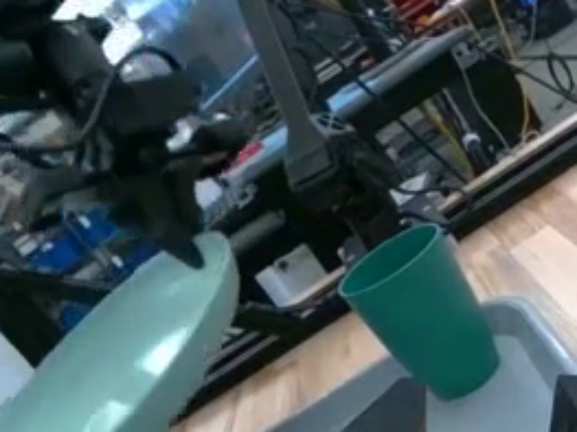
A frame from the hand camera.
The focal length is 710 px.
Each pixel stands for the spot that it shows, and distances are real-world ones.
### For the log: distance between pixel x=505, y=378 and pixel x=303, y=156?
I'd say 34.6 cm.

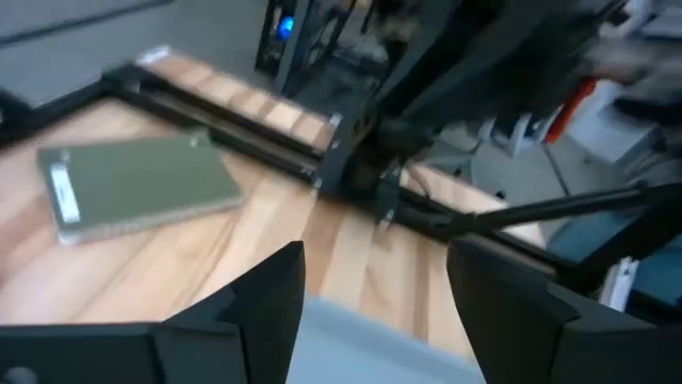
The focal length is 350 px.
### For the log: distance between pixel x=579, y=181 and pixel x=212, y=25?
I'd say 354.4 cm.

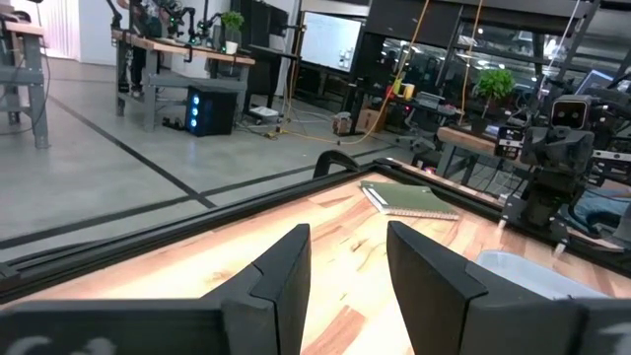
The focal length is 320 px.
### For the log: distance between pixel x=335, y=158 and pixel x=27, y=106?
I'd say 288.7 cm.

